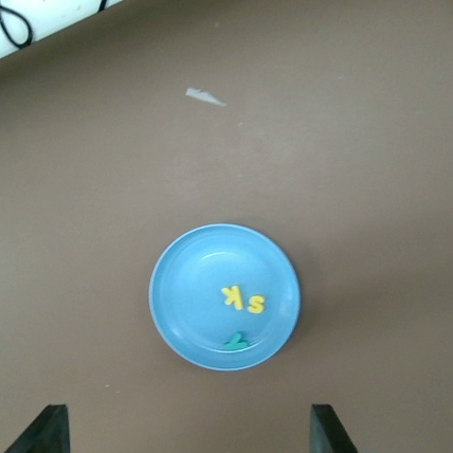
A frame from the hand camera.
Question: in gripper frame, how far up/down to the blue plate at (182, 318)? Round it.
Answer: 5 cm down.

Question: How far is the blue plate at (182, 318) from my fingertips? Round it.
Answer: Around 40 cm.

